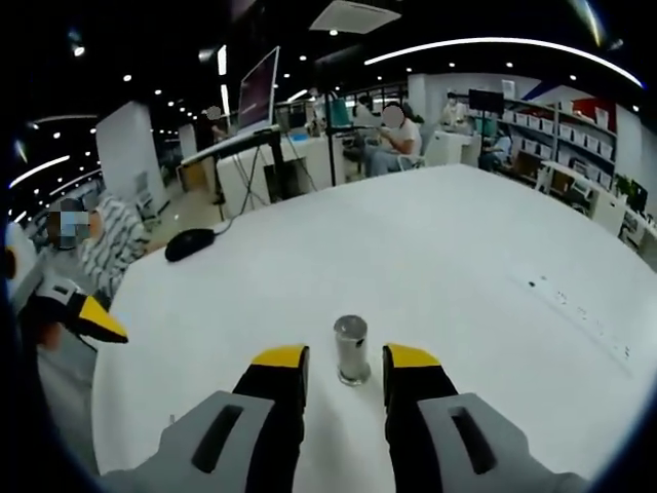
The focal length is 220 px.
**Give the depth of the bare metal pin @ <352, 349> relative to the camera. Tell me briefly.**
From the viewpoint of this photo, the bare metal pin @ <352, 349> is 0.116 m away.

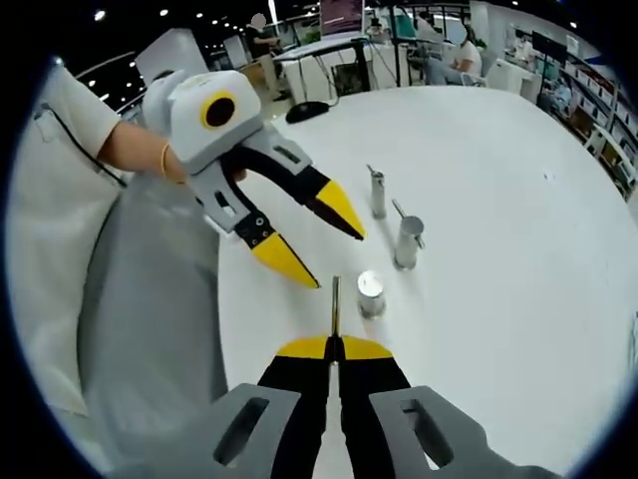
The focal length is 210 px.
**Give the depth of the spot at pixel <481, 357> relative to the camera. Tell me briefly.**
From the viewpoint of this photo, the spot at pixel <481, 357> is 0.139 m away.

